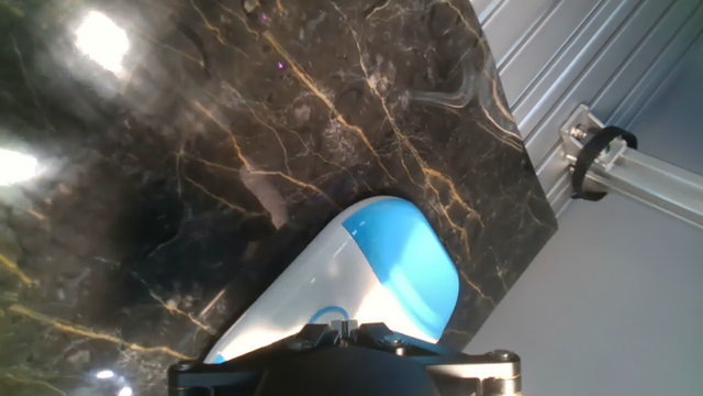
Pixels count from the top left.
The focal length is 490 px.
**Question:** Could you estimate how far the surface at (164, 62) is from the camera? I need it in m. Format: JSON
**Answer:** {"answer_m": 0.188}

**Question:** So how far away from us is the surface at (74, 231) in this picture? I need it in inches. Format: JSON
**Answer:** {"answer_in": 7.7}

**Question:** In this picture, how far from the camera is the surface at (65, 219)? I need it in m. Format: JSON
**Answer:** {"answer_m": 0.191}

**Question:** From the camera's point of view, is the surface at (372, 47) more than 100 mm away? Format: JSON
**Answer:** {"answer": true}

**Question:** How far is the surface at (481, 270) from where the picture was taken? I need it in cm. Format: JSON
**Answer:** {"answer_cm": 42.0}

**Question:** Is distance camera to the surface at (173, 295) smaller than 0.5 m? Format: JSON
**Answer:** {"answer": true}

